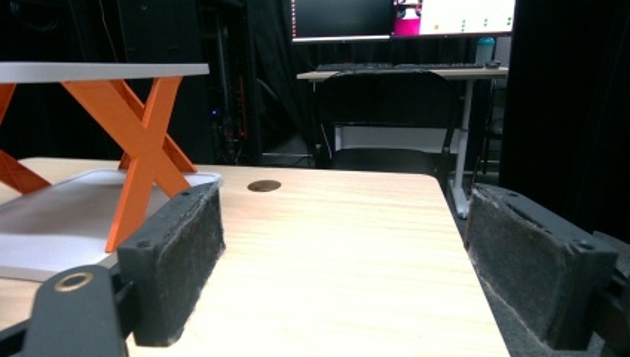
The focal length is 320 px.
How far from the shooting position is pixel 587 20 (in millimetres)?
889

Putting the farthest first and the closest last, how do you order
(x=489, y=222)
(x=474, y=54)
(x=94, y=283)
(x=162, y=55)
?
1. (x=474, y=54)
2. (x=162, y=55)
3. (x=489, y=222)
4. (x=94, y=283)

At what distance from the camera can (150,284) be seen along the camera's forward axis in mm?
63

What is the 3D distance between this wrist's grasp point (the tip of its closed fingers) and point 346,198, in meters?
0.314

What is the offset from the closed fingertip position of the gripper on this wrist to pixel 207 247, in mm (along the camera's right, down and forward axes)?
(-38, 13, -24)

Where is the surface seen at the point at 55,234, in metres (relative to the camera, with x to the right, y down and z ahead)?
(-0.265, 0.058, 0.328)

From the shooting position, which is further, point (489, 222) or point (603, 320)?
point (489, 222)

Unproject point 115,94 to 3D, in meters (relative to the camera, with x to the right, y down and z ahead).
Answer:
(-0.175, -0.073, 0.282)

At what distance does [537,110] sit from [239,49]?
1.814 m

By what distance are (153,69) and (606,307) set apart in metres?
0.373

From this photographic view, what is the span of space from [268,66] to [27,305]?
7.467 ft

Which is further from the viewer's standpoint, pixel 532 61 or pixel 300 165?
pixel 300 165

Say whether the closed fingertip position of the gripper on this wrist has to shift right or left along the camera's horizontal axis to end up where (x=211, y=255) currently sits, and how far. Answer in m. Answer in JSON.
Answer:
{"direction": "left", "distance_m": 0.038}

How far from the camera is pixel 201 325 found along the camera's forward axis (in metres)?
0.223

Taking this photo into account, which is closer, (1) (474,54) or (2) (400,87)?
(2) (400,87)

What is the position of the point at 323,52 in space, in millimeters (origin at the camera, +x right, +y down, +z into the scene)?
(60, -857, 2210)

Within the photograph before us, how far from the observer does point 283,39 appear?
2260mm

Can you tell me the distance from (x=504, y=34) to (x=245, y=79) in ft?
5.264

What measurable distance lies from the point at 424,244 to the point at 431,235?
0.021m

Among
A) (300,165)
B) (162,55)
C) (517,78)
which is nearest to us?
(517,78)

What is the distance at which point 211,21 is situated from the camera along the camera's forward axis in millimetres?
2129

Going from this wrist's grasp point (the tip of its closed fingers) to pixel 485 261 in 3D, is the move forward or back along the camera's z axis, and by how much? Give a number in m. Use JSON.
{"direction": "back", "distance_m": 0.020}

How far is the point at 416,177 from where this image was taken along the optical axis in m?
0.496

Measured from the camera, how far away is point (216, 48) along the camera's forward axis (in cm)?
217.6

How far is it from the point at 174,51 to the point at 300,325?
5.812 feet

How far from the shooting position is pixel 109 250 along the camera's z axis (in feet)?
0.943

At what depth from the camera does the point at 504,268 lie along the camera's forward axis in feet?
0.276
